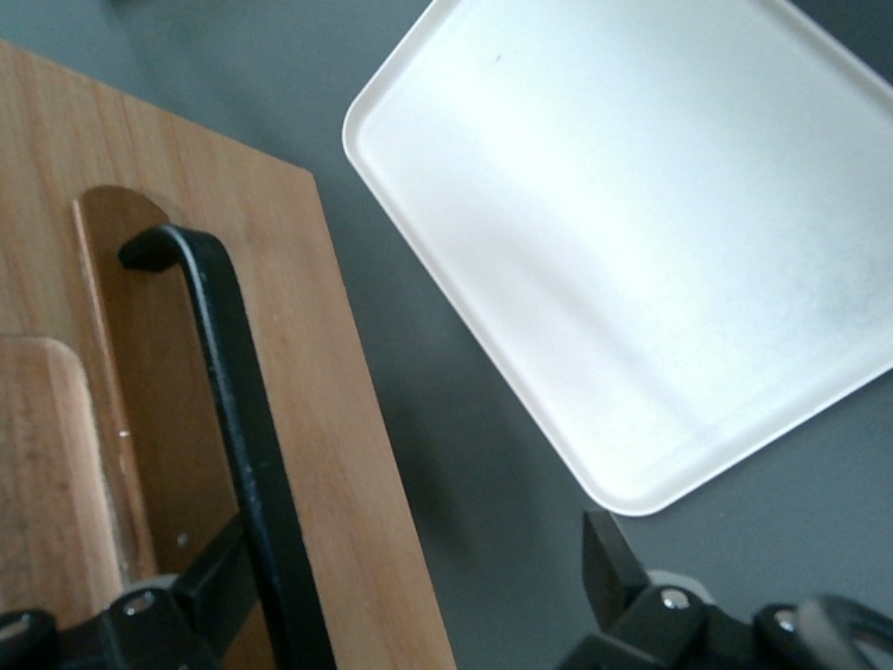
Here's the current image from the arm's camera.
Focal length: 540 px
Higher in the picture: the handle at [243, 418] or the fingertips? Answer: In the picture, the handle at [243, 418] appears higher than the fingertips.
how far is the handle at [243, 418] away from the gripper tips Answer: Distance is 5.9 centimetres.
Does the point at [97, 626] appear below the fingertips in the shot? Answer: Yes.
